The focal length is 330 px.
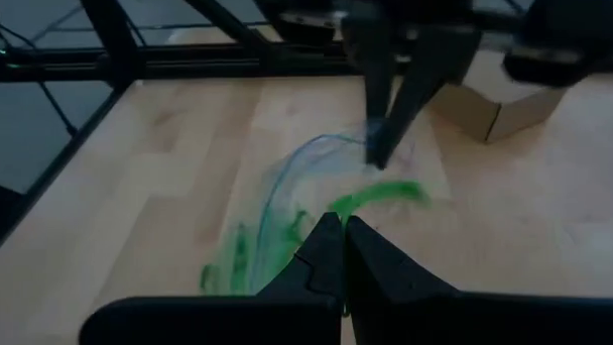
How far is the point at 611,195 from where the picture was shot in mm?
300

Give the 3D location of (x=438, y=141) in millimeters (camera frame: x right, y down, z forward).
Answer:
(146, -34, 362)

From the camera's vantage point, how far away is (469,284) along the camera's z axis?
250mm

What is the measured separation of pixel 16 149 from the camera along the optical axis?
1.305 ft

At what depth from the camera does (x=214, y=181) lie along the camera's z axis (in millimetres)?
341

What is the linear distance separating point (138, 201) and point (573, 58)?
358 mm

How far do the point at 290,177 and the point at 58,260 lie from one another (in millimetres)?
222

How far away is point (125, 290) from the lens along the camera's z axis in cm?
26.3

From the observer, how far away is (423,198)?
1.018 feet

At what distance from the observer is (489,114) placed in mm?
336

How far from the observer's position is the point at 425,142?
36.2 centimetres

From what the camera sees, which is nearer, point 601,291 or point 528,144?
point 601,291

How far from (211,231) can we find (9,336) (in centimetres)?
16.2

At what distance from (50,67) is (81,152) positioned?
0.238 m

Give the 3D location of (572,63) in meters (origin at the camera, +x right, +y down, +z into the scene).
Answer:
(0.143, -0.059, 0.174)

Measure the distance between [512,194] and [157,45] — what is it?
1.743 feet

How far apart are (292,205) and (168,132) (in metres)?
0.197

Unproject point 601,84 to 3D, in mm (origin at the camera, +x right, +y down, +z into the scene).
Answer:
(383, -115, 420)

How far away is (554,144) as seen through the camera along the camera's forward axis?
1.145 ft

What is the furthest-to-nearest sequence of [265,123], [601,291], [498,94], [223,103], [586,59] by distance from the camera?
[223,103] → [265,123] → [498,94] → [601,291] → [586,59]

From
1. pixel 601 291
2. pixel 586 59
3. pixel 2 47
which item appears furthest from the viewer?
pixel 2 47

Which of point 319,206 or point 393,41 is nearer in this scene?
point 393,41

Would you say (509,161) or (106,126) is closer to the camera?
(509,161)
